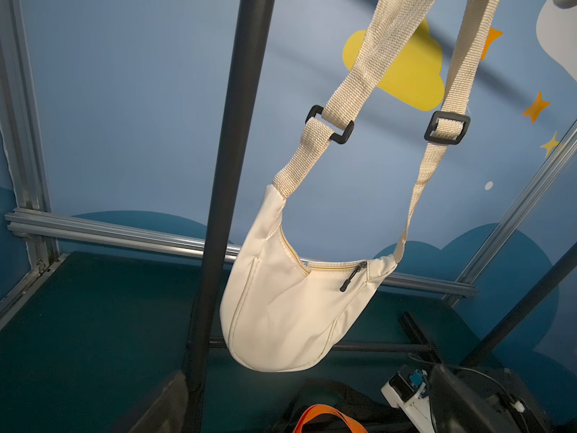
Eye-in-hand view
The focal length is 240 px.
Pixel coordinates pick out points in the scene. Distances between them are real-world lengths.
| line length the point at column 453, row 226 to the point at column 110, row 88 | 886 millimeters |
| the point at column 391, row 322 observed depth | 619 millimeters |
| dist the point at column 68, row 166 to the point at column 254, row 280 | 447 millimeters |
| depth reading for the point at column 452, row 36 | 483 millimeters |
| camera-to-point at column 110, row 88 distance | 435 millimeters |
